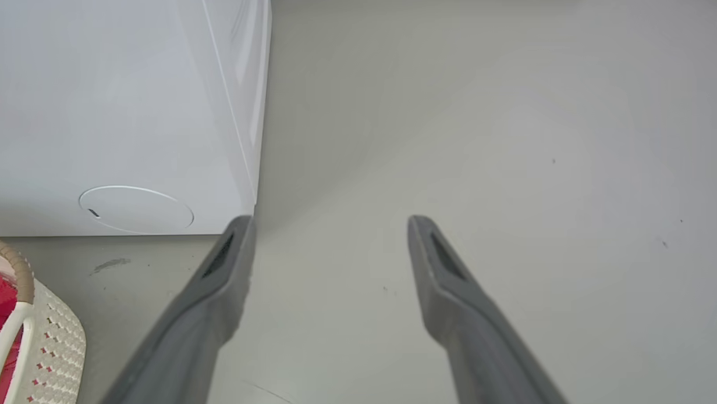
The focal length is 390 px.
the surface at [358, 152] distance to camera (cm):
58.1
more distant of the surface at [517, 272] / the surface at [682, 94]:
surface at [682, 94]
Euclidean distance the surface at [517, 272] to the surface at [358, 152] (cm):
26.9
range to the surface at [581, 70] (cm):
71.2
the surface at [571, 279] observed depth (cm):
49.6
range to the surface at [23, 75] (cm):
23.4
